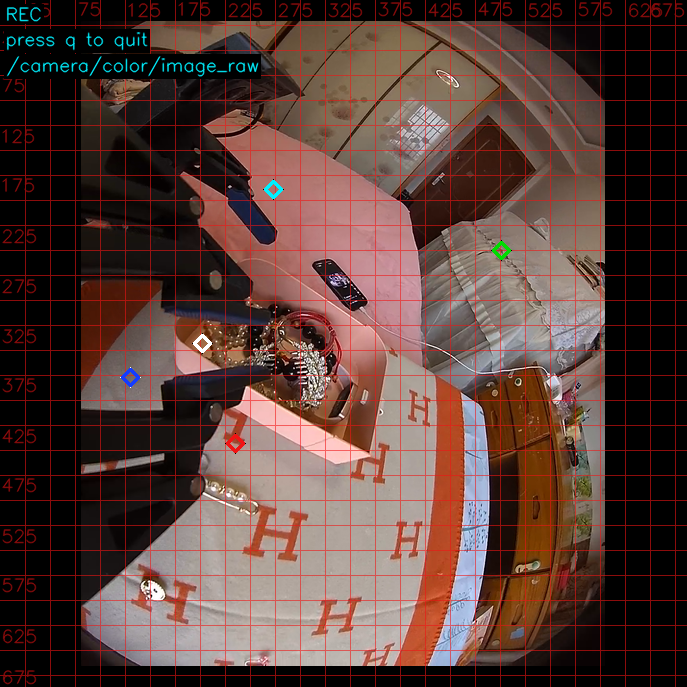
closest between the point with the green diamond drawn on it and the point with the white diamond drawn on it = The point with the white diamond drawn on it.
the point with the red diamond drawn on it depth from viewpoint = 17.4 cm.
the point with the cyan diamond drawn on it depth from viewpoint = 71.2 cm.
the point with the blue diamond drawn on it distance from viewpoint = 15.0 cm.
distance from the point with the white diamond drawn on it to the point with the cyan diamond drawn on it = 74.3 cm.
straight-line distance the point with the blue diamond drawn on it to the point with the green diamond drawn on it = 182.9 cm.
